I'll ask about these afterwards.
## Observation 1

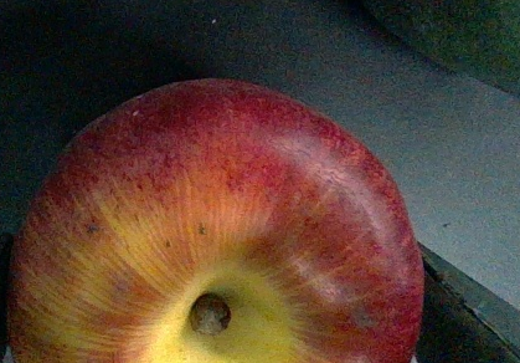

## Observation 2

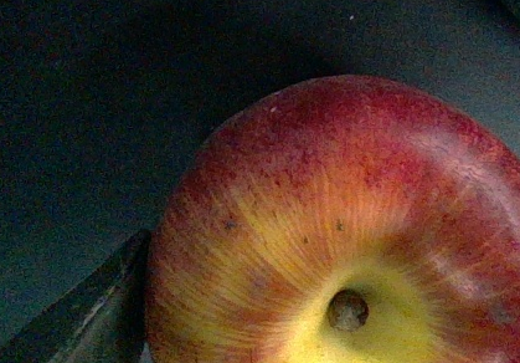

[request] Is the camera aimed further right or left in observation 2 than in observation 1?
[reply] left
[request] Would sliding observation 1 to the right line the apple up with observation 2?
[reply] yes
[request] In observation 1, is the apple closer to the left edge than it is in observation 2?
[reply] yes
